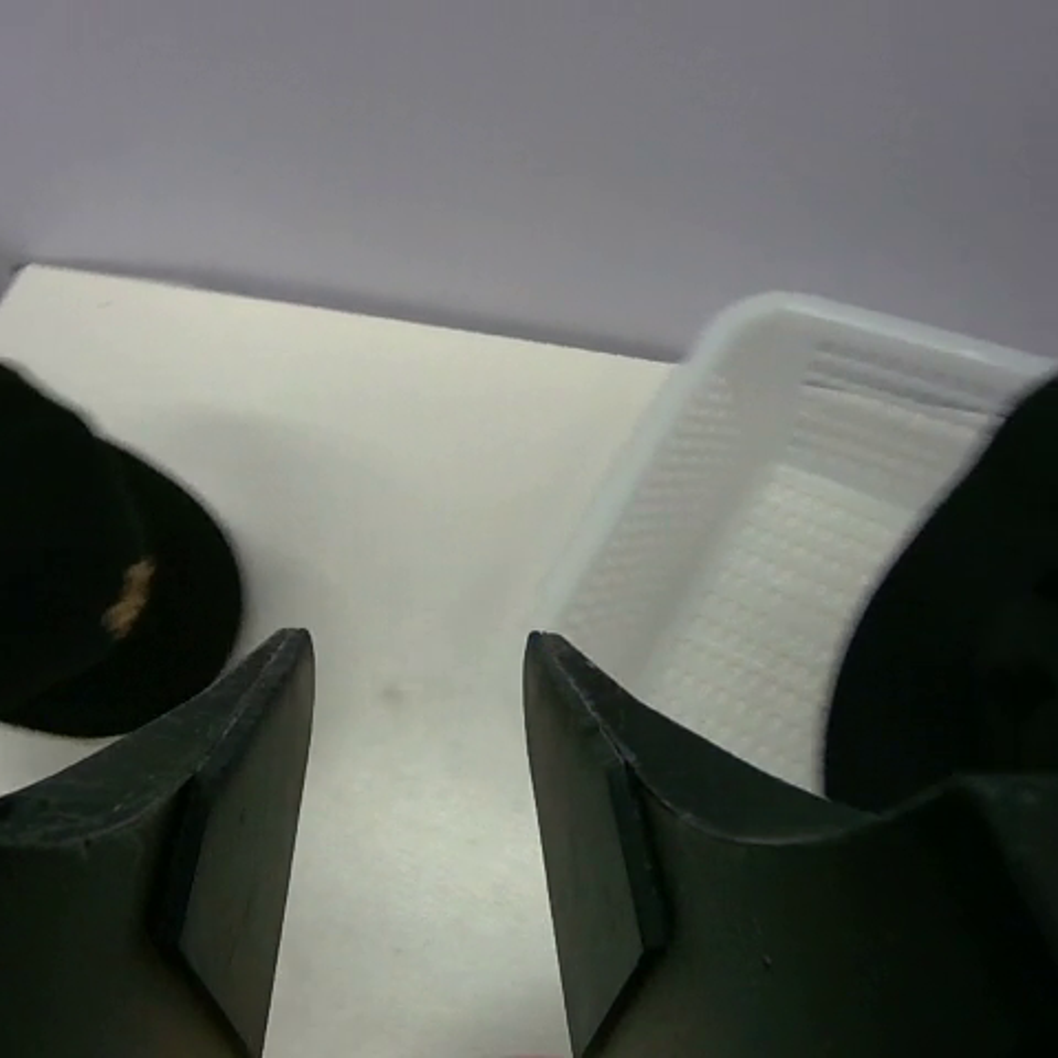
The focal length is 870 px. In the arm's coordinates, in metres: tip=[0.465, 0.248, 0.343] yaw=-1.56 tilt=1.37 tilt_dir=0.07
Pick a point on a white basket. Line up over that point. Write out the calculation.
White basket: at (743, 552)
Going straight down, the gripper lands at: (593, 868)
Gap right in the image ≈ 0.100 m
Gap up in the image ≈ 0.163 m
Image right, in the arm's axes = (cos(yaw), sin(yaw)) = (cos(-1.56), sin(-1.56)) = (0.011, -1.000)
Image up, in the arm's axes = (-sin(yaw), cos(yaw)) = (1.000, 0.011)
Move = gap right × image right + gap up × image up = 0.100 × (0.011, -1.000) + 0.163 × (1.000, 0.011) = (0.164, -0.098) m
New position = tip + move = (0.465, 0.248) + (0.164, -0.098) = (0.629, 0.150) m
Length of the move = √(0.164² + (-0.098)²) = 0.191 m
Lined up before moving (within 0.02 m)? 0.191 ≥ 0.02, so no
